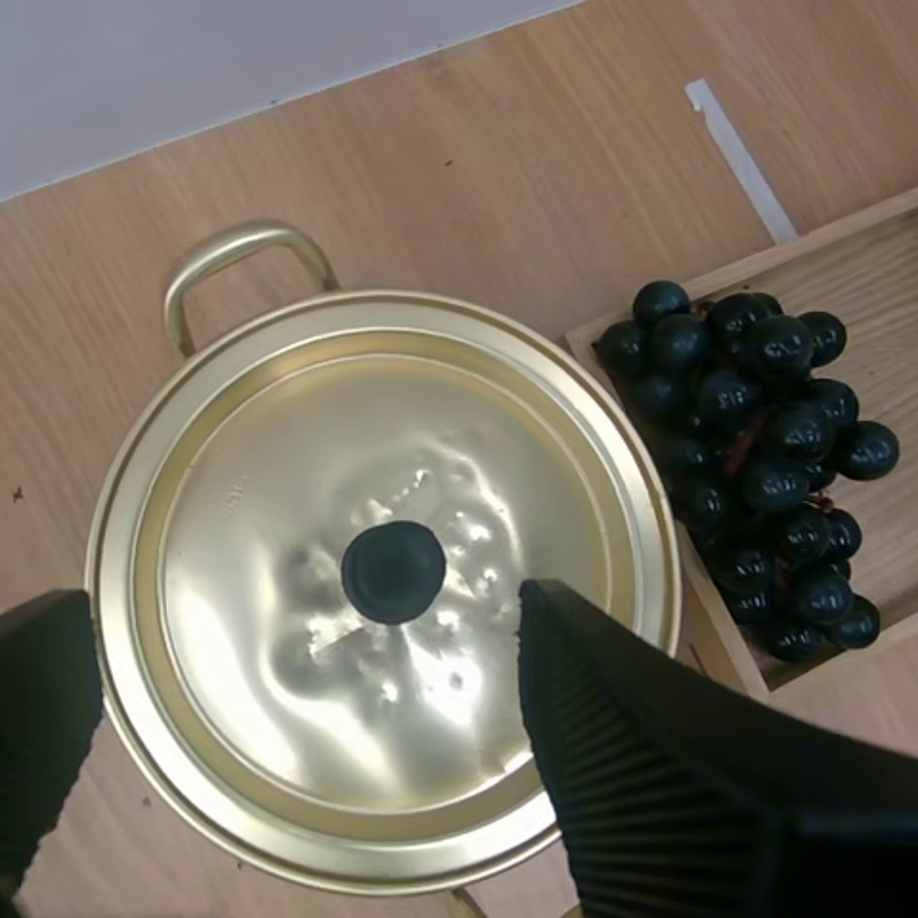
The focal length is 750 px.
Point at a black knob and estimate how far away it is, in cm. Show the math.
Location: (394, 565)
Edges: (357, 607), (431, 532)
Size in pixels = sqrt((431 - 357)^2 + (607 - 532)^2) = 105 px
Physical size ≈ 2.7 cm
Depth = focal length * physical size / size in pixels = 750 * 2.7 / 105 = 19.3 cm
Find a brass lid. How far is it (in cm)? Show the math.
Location: (349, 750)
Edges: (216, 839), (531, 333)
Size in pixels = sqrt((531 - 216)^2 + (839 - 333)^2) = 596 px
Physical size ≈ 17.2 cm
Depth = focal length * physical size / size in pixels = 750 * 17.2 / 596 = 21.6 cm
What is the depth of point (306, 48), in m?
0.30
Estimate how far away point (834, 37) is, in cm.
36.5
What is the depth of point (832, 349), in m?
0.27
